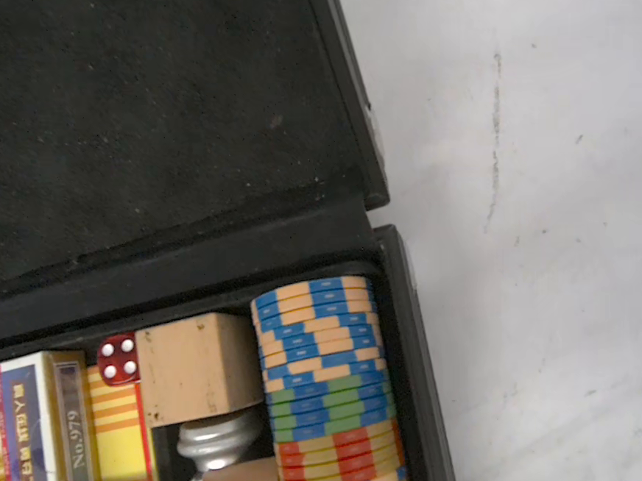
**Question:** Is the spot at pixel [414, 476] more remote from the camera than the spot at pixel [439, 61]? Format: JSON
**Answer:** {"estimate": false}

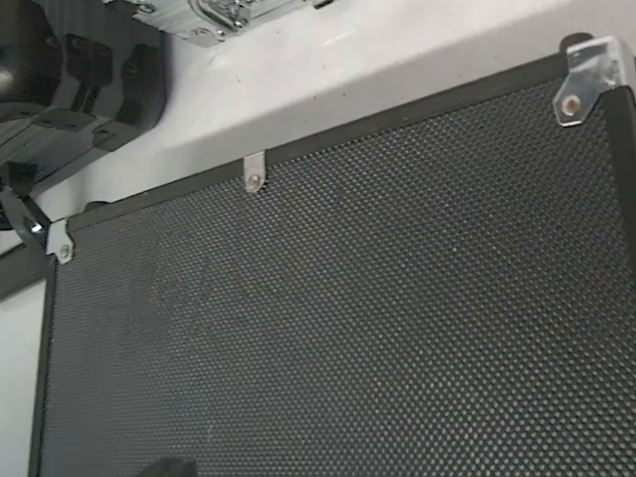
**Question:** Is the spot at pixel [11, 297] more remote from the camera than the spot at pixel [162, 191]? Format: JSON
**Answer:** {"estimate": true}

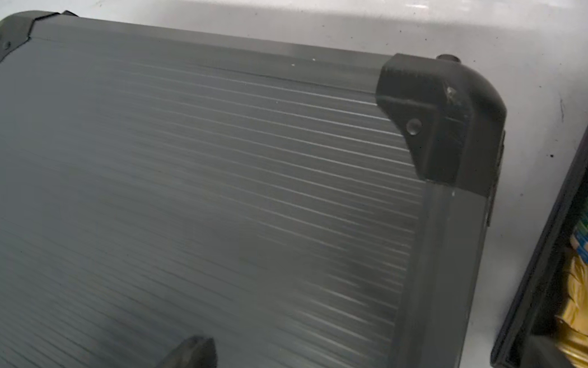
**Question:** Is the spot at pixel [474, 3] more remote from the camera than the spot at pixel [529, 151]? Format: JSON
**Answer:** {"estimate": true}

